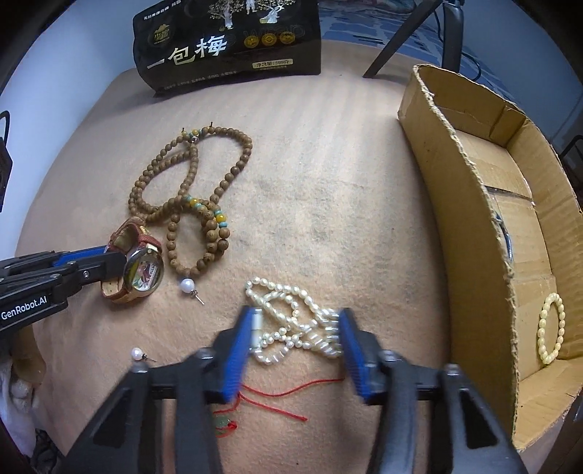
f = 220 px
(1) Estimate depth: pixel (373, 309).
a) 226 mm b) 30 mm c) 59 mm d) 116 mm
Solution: d
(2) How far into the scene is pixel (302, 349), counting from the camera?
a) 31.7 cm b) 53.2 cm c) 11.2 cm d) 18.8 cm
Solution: c
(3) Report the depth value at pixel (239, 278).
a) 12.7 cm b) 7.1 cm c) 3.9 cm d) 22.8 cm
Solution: a
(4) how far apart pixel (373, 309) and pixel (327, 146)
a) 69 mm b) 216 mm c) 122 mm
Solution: c
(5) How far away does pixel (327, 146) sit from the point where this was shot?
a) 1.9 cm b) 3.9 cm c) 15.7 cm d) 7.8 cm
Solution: c
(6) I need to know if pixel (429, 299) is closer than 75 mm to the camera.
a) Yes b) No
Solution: b
